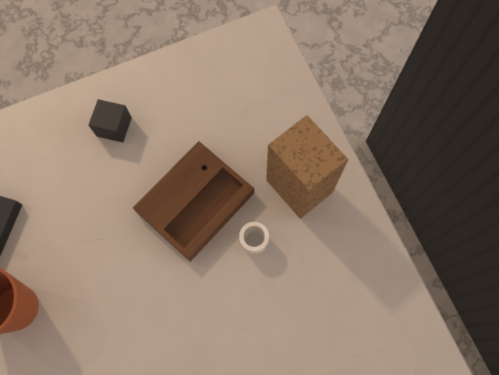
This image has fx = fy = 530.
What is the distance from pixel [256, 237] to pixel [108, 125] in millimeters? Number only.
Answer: 214
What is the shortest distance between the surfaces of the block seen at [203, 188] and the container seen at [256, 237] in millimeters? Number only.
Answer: 22
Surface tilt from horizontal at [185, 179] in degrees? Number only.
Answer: 0
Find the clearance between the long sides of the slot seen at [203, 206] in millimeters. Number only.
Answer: 32
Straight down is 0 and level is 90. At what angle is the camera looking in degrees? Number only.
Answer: 17
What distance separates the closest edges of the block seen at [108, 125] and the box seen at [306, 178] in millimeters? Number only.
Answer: 179
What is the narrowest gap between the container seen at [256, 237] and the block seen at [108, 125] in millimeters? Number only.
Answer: 183
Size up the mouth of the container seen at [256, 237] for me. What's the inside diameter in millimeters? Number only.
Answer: 23
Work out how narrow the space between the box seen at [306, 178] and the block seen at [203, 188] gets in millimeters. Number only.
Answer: 21
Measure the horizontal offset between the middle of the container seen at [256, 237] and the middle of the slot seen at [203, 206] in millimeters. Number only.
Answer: 67
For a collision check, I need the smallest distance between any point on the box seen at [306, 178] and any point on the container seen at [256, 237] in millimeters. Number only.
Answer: 41
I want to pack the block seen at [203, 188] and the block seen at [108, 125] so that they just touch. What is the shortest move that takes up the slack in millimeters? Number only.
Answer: 73
